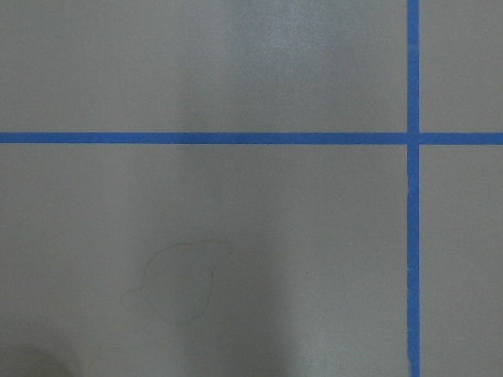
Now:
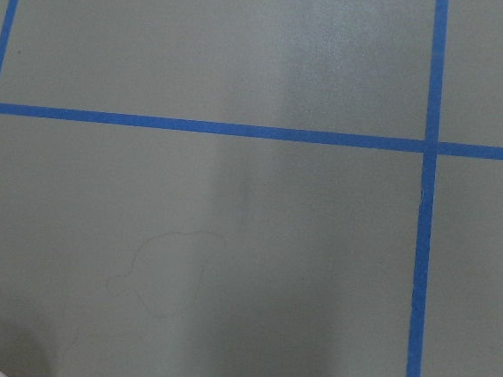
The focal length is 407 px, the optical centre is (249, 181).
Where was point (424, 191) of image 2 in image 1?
[410, 180]
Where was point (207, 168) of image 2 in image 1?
[204, 178]
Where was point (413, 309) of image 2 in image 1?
[409, 289]
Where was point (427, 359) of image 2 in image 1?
[425, 332]
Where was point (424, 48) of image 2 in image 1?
[399, 42]
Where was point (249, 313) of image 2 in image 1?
[260, 311]
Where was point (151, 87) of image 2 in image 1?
[138, 103]
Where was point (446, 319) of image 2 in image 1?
[438, 294]
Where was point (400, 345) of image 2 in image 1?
[400, 323]
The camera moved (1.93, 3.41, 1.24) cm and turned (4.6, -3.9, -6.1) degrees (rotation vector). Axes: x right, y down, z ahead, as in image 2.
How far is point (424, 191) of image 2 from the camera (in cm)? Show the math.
Match in image 1: (410, 180)
Lens distortion: small
With the camera's turn undone = (410, 180) rotated by (-4.6, 3.9, 6.1) degrees = (441, 232)
Disparity in y = 232 - 191 = 41 px
Pixels from centre = 232 - 181 = 51 px
Depth = (focal length · move down - pixels from centre · move ahead) / disparity = (407 · 3.41 - 51 · 1.24) / 41 = (1387.87 - 63.24) / 41 = 1324.63 / 41 = 32.3 cm
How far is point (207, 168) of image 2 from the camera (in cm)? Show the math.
Match in image 1: (204, 178)
Lens distortion: small
With the camera's turn undone = (204, 178) rotated by (-4.6, 3.9, 6.1) degrees = (231, 207)
Disparity in y = 207 - 168 = 39 px
Pixels from centre = 207 - 181 = 26 px
Depth = (focal length · move down - pixels from centre · move ahead) / disparity = (407 · 3.41 - 26 · 1.24) / 39 = (1387.87 - 32.24) / 39 = 1355.63 / 39 = 34.8 cm
